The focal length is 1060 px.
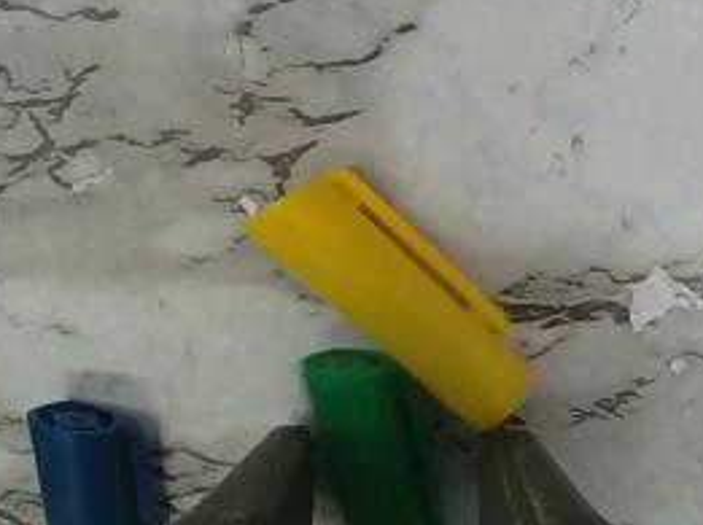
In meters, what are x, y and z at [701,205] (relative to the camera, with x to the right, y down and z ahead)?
(0.046, -0.007, 0.136)

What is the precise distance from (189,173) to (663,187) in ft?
0.205

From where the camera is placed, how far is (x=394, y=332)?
137 millimetres

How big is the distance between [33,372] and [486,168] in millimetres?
70

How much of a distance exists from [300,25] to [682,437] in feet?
0.250

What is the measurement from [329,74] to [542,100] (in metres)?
0.027

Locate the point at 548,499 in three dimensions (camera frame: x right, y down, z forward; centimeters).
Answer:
(2.1, 2.5, 11.0)

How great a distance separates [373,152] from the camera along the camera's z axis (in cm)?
14.0

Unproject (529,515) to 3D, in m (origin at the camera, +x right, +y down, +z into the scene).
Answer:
(0.018, 0.026, 0.105)

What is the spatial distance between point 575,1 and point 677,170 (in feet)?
0.083

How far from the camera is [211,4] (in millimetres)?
138

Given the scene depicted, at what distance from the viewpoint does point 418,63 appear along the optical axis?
136 millimetres

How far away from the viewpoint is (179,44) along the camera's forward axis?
13.9 centimetres

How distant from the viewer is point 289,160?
142mm

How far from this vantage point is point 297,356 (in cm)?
14.9

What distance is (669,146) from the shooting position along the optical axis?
0.135 m

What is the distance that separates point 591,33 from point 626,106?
0.40 inches

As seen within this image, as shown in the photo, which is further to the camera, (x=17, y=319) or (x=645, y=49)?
(x=17, y=319)

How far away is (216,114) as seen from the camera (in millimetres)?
141
